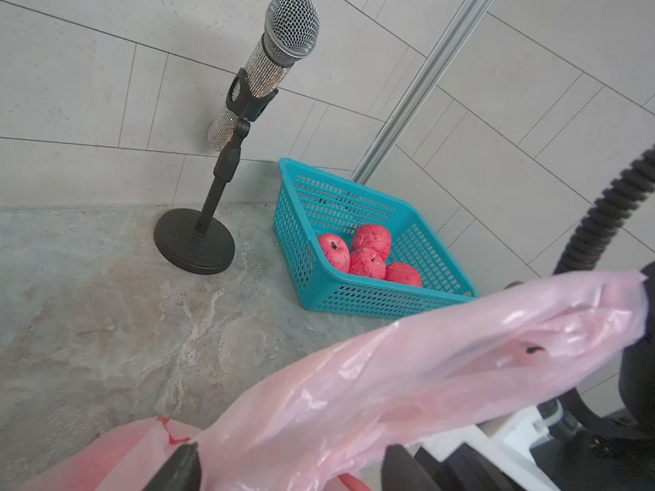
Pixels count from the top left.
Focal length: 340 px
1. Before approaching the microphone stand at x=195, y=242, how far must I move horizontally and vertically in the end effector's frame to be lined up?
Shift 5.3 inches left and 4.1 inches down.
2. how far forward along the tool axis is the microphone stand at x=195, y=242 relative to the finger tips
About 14.2 inches along the axis.
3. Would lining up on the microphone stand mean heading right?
No
